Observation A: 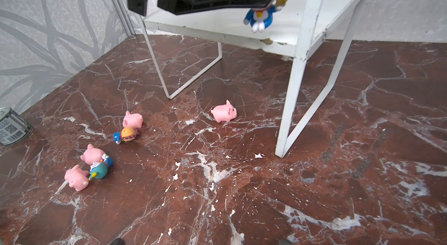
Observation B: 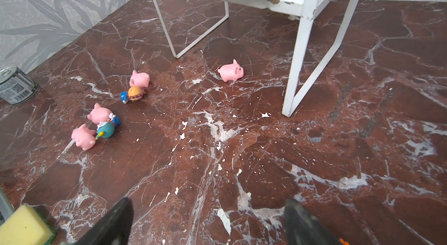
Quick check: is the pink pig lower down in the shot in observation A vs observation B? yes
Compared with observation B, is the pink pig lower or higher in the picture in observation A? lower
